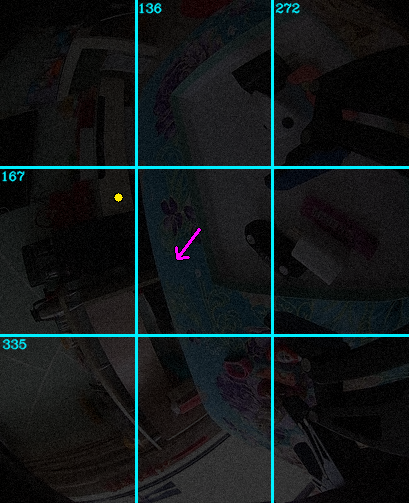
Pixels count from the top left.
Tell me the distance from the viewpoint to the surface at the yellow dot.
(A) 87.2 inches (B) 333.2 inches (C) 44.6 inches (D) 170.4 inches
(C)
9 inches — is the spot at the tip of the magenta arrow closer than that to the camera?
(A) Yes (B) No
(B)
